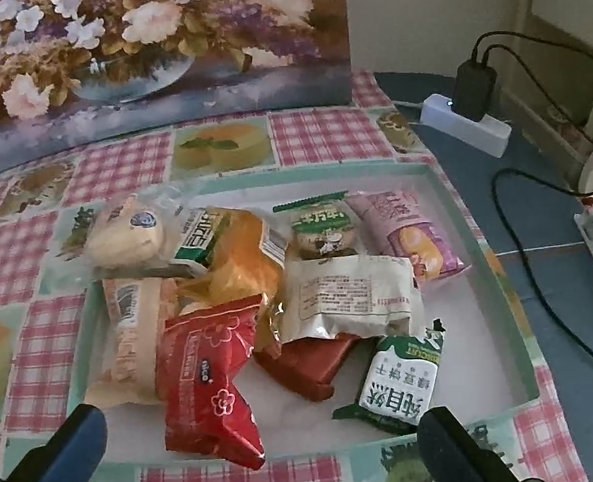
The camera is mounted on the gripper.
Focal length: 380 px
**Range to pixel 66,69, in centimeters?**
39.4 cm

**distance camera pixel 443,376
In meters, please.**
0.223 m

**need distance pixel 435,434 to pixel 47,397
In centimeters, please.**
26.3 cm

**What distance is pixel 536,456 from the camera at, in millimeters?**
181 mm

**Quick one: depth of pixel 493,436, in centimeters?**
19.5 cm

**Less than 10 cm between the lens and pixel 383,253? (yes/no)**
No

